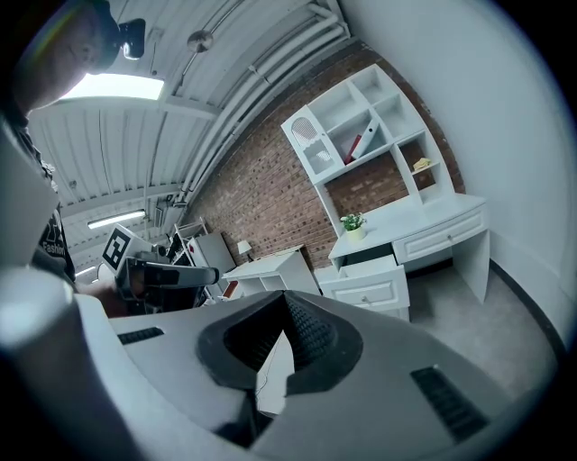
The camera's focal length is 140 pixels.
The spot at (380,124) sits 73.0 centimetres from the camera.
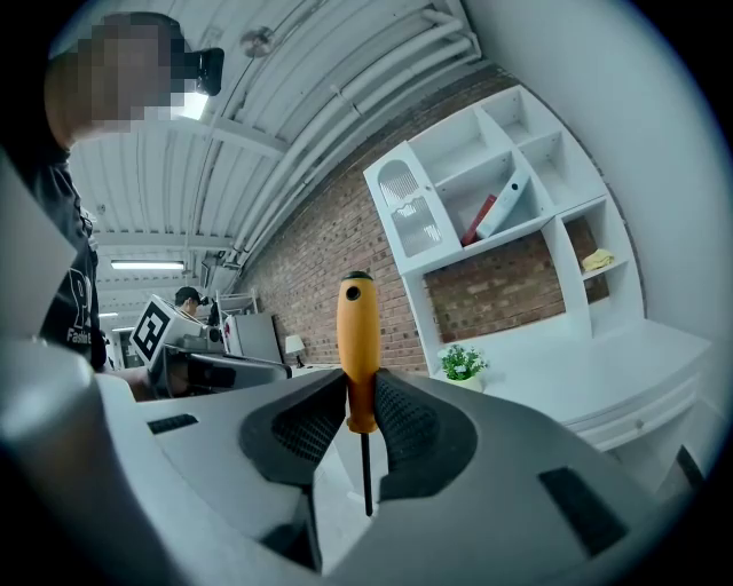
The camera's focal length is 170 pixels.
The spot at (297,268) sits 189.1 centimetres from the camera.
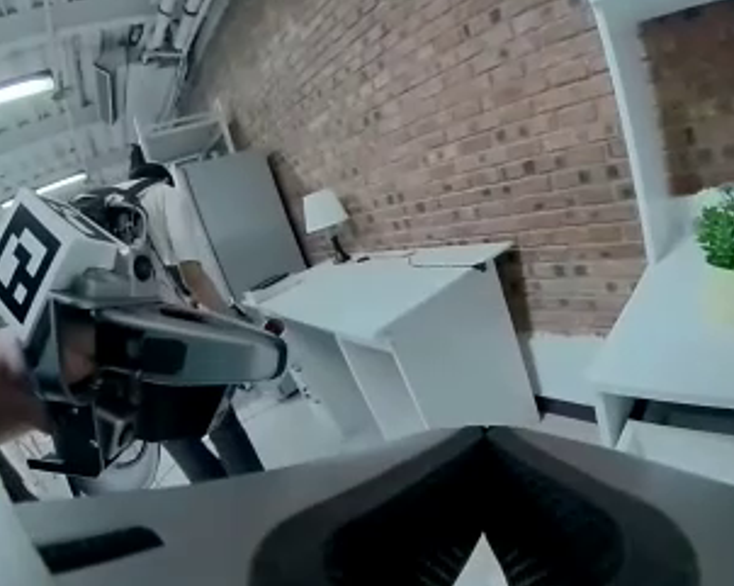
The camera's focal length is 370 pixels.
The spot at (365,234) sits 185.1 centimetres from the camera.
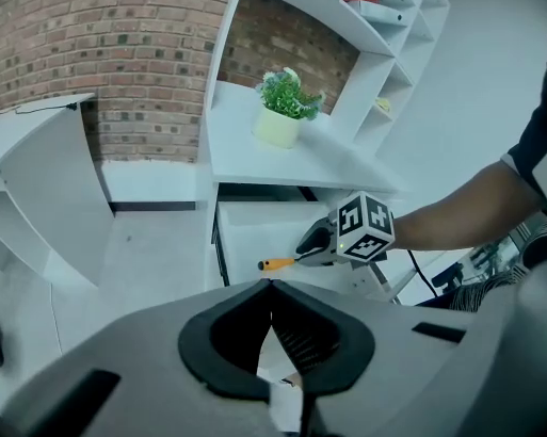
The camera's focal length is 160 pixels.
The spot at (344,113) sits 73.7 centimetres from the camera.
